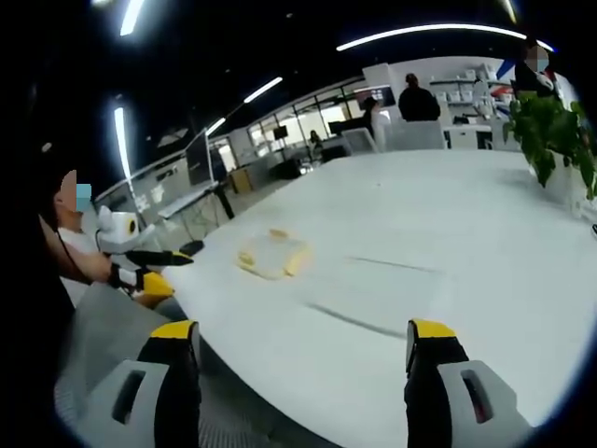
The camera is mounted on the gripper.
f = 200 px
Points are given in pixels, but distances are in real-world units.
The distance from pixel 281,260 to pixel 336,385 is 26 centimeters.
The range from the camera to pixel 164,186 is 442 centimeters.
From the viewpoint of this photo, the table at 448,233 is 28 centimeters away.
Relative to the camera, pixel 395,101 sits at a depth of 259 centimeters.
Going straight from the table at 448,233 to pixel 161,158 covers 609 centimeters.
